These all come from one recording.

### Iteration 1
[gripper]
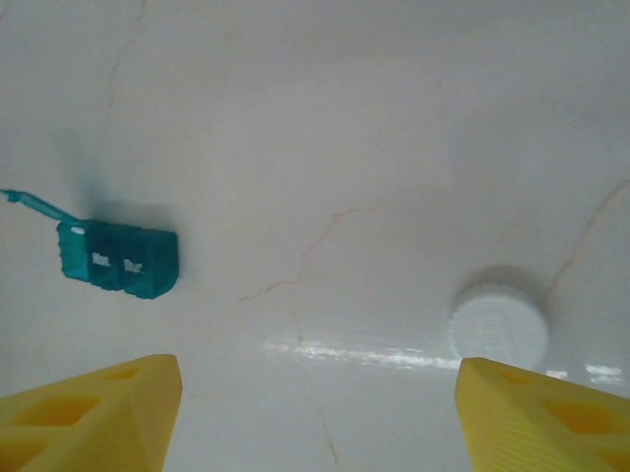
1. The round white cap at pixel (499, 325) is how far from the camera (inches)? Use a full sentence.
The estimated depth of the round white cap at pixel (499, 325) from the camera is 6.8 in.
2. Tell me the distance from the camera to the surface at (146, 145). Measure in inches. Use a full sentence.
Measured from the camera, the surface at (146, 145) is 9.3 in away.

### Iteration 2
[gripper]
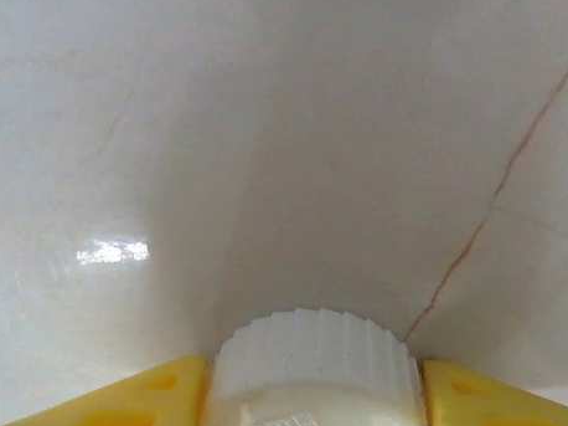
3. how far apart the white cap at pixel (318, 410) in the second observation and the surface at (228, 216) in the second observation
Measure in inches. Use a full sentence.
The straight-line distance between the white cap at pixel (318, 410) in the second observation and the surface at (228, 216) in the second observation is 1.3 in.

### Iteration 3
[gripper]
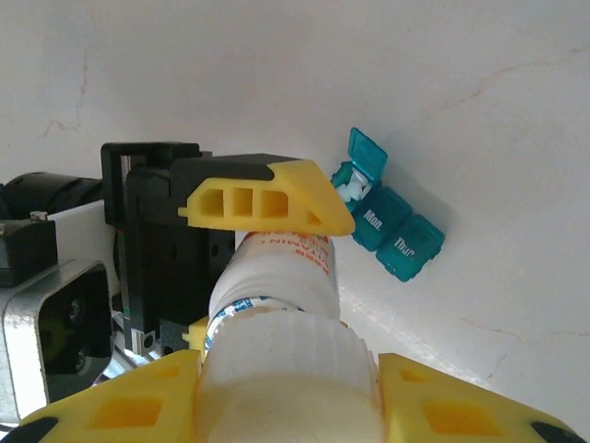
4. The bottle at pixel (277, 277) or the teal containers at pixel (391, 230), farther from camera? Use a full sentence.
Measured from the camera, the farther of the bottle at pixel (277, 277) and the teal containers at pixel (391, 230) is the teal containers.
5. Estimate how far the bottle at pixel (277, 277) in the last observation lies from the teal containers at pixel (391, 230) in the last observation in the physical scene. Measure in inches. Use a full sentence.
The distance of the teal containers at pixel (391, 230) in the last observation from the bottle at pixel (277, 277) in the last observation is about 6.5 in.
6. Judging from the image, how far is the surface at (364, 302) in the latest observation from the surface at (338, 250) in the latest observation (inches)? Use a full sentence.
The surface at (364, 302) in the latest observation and the surface at (338, 250) in the latest observation are 1.8 in apart.
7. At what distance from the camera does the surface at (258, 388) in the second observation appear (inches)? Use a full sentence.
In camera coordinates, the surface at (258, 388) in the second observation has a depth of 2.9 in.
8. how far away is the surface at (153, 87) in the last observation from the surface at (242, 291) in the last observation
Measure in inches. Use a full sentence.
As the crow flies, the surface at (242, 291) in the last observation to the surface at (153, 87) in the last observation is 12.5 in.
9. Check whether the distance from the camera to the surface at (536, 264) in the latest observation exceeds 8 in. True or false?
True.
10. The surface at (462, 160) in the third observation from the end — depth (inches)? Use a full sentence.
The distance between the lens and the surface at (462, 160) in the third observation from the end is 6.7 in.
